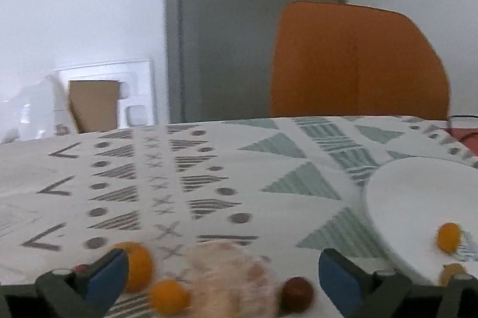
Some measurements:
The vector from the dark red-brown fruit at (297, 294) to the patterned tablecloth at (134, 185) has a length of 21.0 cm.
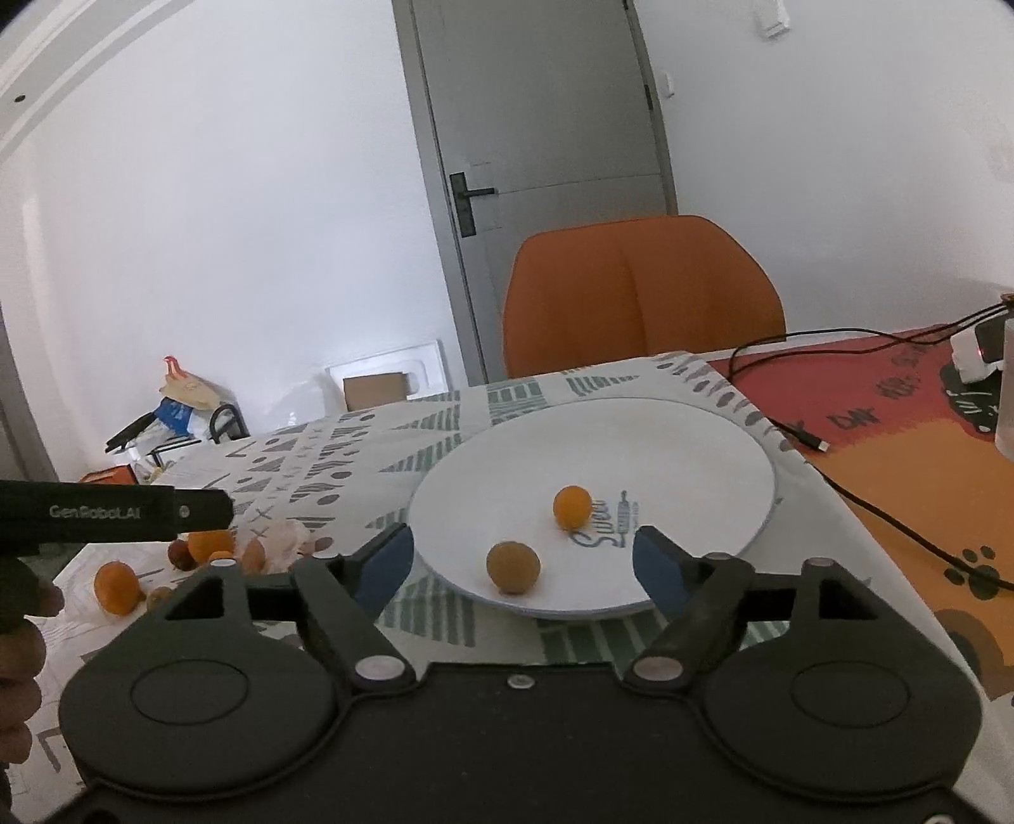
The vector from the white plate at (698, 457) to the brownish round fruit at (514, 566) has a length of 14.3 cm.
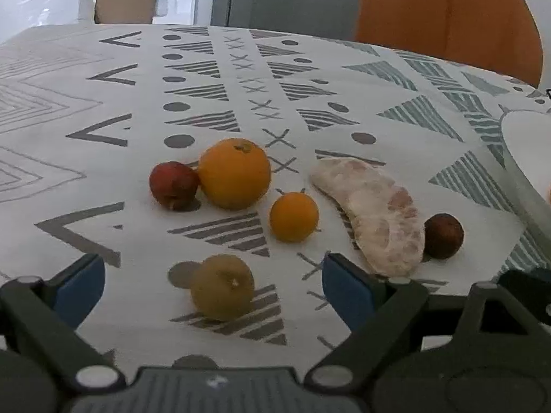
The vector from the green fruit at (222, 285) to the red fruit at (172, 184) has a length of 6.6 cm.
